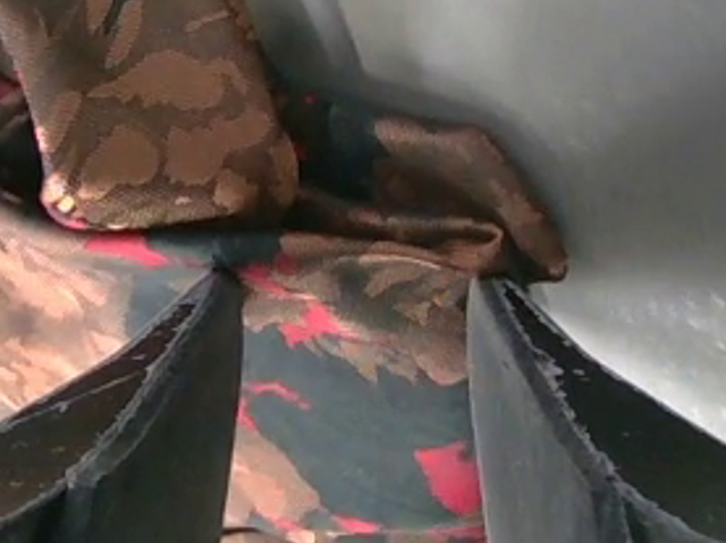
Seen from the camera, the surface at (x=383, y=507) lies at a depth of 17.3 cm.
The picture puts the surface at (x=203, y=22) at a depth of 14.0 cm.
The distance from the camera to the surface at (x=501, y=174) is 13.1 cm.
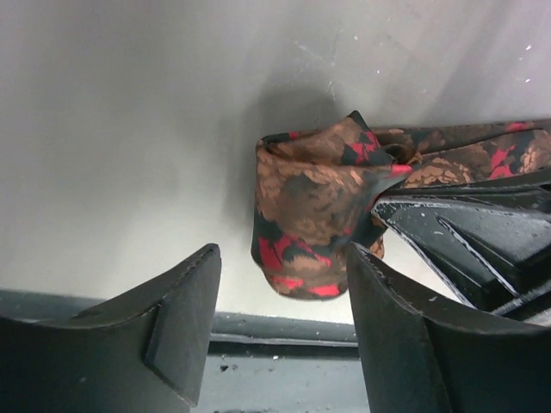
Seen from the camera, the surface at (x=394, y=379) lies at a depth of 8.2 cm.
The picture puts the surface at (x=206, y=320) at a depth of 12.1 cm.
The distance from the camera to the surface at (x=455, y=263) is 17.6 cm.
